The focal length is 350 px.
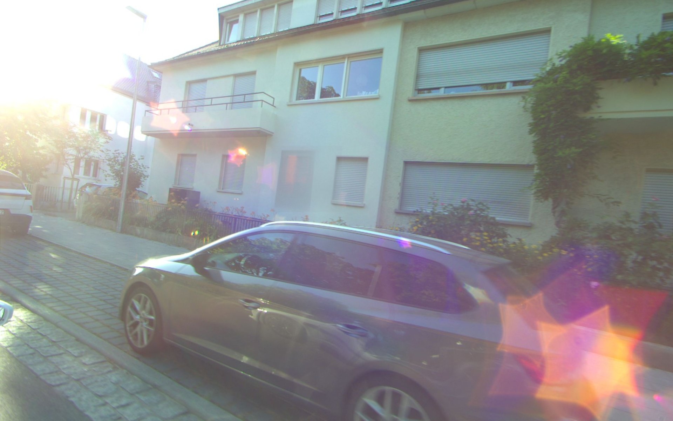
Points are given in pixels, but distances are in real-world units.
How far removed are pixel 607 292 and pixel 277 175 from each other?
366 inches

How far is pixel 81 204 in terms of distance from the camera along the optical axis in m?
13.4

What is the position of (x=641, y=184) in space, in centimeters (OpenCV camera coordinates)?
(626, -70, 713)

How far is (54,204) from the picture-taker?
16.8 metres

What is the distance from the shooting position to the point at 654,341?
4906mm

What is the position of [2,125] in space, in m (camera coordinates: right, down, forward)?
(-17.34, -4.69, 17.88)

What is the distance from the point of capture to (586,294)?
17.6 feet

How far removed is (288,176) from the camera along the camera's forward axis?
38.4ft

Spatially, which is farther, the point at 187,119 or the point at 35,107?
the point at 35,107

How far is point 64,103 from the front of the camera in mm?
21139

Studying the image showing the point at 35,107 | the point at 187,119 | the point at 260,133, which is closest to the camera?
the point at 260,133

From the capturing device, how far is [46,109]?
2039cm

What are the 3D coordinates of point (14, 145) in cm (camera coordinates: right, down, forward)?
(-1786, -397, 1907)

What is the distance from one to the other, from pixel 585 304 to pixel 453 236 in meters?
2.32

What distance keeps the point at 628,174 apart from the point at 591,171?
684 millimetres

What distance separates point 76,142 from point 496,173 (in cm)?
1929

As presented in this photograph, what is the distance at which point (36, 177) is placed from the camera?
65.6 ft

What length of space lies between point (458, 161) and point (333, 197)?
3822mm

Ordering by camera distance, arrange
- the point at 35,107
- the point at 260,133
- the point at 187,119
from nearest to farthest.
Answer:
1. the point at 260,133
2. the point at 187,119
3. the point at 35,107

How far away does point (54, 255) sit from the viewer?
7.51 meters

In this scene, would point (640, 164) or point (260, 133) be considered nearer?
point (640, 164)

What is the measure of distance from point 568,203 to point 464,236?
275 centimetres
